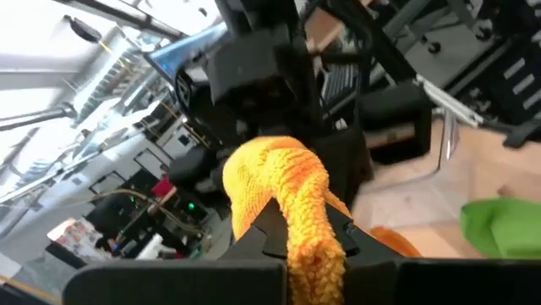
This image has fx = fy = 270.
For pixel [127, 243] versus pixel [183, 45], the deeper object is pixel [127, 243].
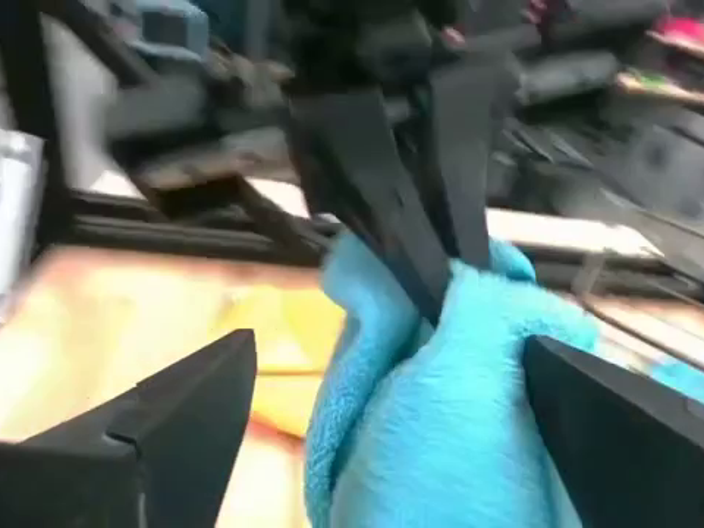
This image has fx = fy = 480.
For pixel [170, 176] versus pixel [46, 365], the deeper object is pixel [46, 365].
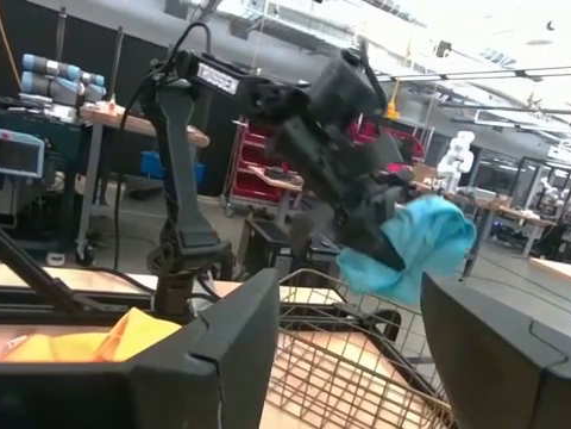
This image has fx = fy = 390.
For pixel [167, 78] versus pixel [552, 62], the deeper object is pixel [552, 62].
